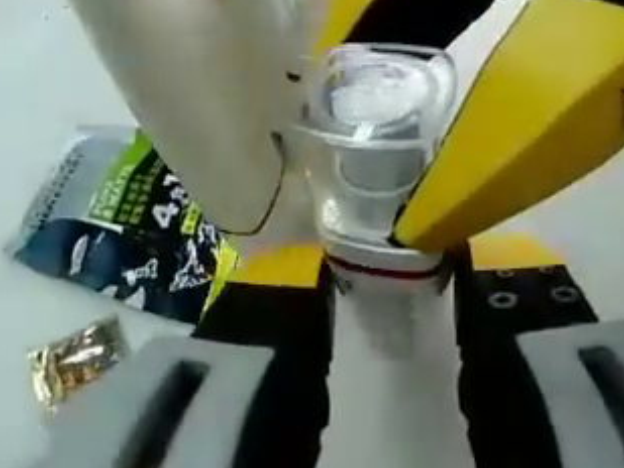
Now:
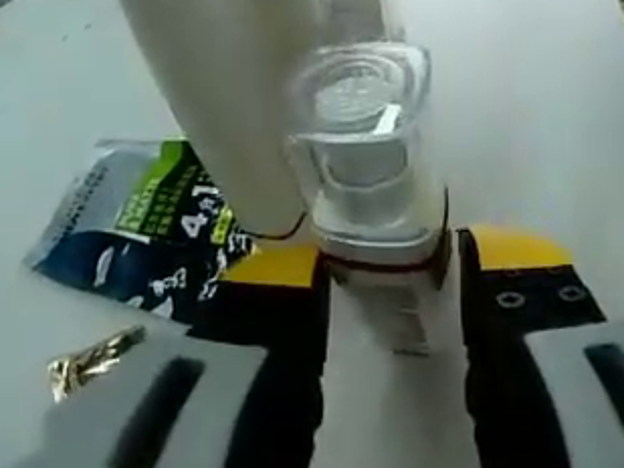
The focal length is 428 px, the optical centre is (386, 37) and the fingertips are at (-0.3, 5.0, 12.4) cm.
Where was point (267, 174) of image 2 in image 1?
[232, 171]
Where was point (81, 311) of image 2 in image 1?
[58, 300]
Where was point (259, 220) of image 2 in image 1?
[225, 216]
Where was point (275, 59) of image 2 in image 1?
[237, 54]
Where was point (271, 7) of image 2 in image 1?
[233, 3]
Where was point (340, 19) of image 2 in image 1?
[303, 18]
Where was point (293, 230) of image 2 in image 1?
[260, 227]
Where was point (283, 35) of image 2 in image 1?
[246, 32]
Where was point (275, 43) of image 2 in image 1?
[237, 38]
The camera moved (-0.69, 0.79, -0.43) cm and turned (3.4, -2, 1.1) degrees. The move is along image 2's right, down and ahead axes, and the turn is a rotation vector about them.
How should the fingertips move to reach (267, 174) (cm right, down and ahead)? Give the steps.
Same point in image 1: (232, 171)
Lens distortion: too large to triangulate
Depth by eye ~ 13.4 cm
Right of the camera ~ -4.0 cm
Down from the camera ~ 4.6 cm
Offset = (right, down, depth) - fingertips = (-4.0, 4.6, 13.4) - (-0.3, 5.0, 12.4) = (-3.7, -0.4, 1.0) cm
Between the fingers? maybe
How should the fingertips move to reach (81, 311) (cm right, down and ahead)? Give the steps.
Same point in image 1: (58, 300)
Lens distortion: too large to triangulate
Depth by eye ~ 13.7 cm
Right of the camera ~ -15.1 cm
Down from the camera ~ 13.6 cm
Offset = (right, down, depth) - fingertips = (-15.1, 13.6, 13.7) - (-0.3, 5.0, 12.4) = (-14.8, 8.6, 1.3) cm
Between the fingers? no
